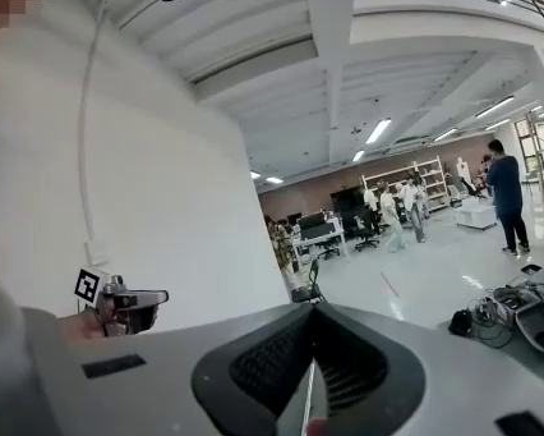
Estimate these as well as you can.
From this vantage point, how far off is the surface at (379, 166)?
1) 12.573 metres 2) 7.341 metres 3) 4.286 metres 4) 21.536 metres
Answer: 3)
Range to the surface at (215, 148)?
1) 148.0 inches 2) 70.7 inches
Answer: 2)
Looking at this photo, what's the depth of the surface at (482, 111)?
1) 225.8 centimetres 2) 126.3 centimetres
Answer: 1)
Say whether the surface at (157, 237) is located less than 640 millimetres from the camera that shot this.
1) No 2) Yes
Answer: 1)
